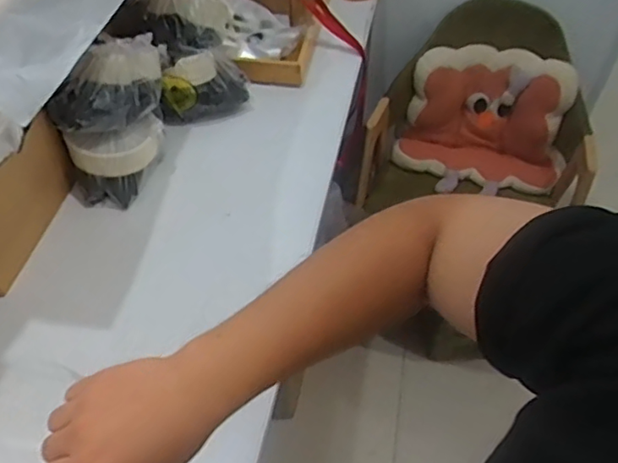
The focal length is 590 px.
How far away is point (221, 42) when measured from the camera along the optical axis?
1053 mm

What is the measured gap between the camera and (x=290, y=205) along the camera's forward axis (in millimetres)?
906

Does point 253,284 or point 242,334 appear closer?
point 242,334

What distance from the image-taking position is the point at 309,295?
382mm

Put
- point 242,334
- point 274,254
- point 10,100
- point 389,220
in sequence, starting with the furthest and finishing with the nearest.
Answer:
point 274,254 → point 10,100 → point 389,220 → point 242,334

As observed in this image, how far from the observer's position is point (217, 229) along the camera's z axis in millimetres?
888

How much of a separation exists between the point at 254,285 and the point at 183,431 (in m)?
0.487

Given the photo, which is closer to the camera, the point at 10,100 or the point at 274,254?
the point at 10,100

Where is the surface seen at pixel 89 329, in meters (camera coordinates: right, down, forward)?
(-0.288, 0.128, 0.773)

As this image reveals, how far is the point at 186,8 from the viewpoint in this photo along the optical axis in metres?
0.957

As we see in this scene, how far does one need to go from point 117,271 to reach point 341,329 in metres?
0.540

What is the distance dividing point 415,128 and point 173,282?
2.974 ft

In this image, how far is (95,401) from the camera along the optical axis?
380mm

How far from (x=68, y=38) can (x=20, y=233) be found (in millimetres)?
297

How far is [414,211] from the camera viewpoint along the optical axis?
418mm

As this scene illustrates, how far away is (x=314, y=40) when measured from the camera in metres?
1.179

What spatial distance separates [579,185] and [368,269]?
138.7cm

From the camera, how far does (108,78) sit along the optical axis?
86.8cm

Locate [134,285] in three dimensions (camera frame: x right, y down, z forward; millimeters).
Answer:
(-244, 75, 827)

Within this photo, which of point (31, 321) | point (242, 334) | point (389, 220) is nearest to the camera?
point (242, 334)

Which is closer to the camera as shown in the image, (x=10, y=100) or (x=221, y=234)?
(x=10, y=100)

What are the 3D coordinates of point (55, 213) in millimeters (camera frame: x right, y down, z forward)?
(-381, -27, 885)

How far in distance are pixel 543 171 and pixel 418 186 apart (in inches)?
14.50
